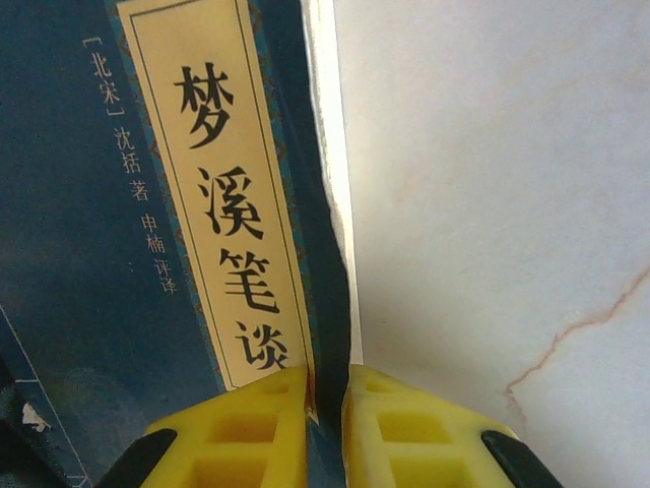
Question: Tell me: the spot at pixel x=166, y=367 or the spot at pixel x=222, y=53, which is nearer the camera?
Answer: spot at pixel x=222, y=53

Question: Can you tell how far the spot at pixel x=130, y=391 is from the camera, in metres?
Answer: 0.119

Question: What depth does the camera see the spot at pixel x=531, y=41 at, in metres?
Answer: 0.056

